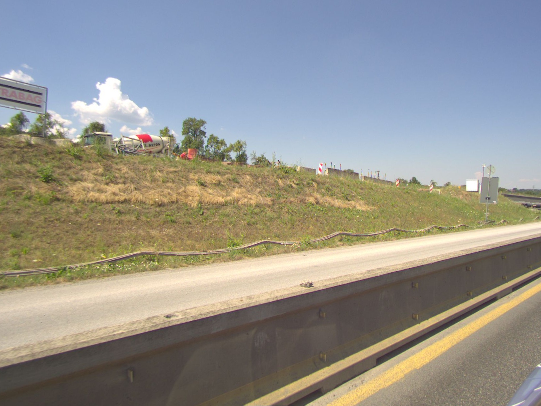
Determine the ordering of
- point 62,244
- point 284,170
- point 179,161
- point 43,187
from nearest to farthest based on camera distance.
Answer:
point 62,244, point 43,187, point 179,161, point 284,170

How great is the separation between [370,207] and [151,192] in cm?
1431

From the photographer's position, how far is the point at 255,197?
16971mm

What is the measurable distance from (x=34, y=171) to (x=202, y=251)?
754 cm

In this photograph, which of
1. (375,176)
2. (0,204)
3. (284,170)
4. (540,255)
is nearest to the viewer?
(540,255)

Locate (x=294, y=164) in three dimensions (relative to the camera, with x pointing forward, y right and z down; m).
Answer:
(22.95, 1.67, -2.51)

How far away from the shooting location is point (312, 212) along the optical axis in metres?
17.4

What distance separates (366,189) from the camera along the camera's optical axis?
1003 inches

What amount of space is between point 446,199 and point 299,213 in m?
22.5

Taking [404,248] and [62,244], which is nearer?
[62,244]

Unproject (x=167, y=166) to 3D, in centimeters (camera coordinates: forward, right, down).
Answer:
(1673, -508, -175)

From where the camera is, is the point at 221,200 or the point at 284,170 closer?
the point at 221,200

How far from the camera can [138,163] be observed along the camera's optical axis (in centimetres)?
1587

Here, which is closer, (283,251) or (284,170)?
(283,251)

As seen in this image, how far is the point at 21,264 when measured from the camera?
8.20 metres

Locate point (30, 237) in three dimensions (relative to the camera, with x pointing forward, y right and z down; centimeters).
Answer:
(936, -656, 91)

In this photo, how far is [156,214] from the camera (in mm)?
12632

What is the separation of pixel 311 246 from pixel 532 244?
614 cm

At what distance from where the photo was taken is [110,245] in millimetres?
10169

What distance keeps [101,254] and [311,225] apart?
9.46m

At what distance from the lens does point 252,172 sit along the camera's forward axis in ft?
65.2

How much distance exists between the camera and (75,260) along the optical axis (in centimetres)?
889

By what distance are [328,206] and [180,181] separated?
8.38m
